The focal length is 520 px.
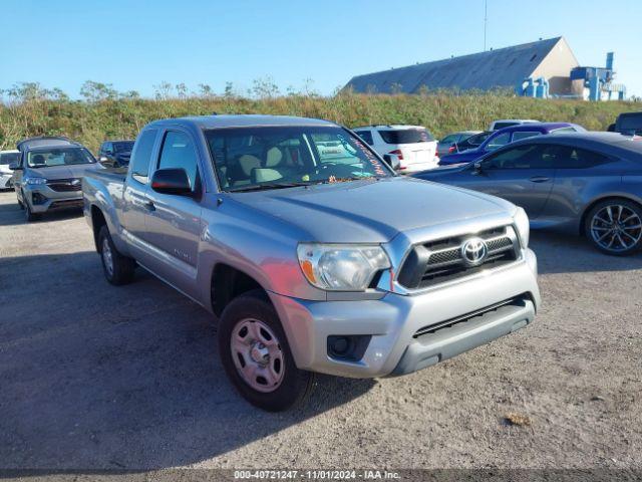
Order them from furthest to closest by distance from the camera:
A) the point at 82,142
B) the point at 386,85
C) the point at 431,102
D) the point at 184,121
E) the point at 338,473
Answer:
the point at 386,85 → the point at 431,102 → the point at 82,142 → the point at 184,121 → the point at 338,473

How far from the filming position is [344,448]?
288cm

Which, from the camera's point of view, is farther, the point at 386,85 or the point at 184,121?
the point at 386,85

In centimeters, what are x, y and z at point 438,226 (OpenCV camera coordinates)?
(67, -8, 294)

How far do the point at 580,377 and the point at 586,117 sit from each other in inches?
1643

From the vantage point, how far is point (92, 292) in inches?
234

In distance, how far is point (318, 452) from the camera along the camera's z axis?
286cm

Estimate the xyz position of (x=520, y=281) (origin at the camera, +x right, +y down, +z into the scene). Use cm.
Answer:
(124, 25, 322)

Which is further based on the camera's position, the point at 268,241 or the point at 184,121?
the point at 184,121

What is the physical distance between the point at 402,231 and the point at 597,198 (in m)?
4.85

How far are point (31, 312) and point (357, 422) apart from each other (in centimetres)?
390

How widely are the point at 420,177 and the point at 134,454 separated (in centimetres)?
696

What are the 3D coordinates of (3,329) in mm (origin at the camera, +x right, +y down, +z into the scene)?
(-3011, 842, 4910)

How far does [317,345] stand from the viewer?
2.75 meters

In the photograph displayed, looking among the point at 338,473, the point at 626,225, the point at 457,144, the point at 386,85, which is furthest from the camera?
the point at 386,85

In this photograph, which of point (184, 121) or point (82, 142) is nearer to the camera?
point (184, 121)

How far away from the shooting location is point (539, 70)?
51469 millimetres

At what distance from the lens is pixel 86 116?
2997 cm

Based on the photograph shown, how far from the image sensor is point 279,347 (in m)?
3.06

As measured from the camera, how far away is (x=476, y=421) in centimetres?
308

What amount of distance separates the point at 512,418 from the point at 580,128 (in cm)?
1309

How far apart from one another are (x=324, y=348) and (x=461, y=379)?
1.33 metres

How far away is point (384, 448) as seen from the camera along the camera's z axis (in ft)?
9.43
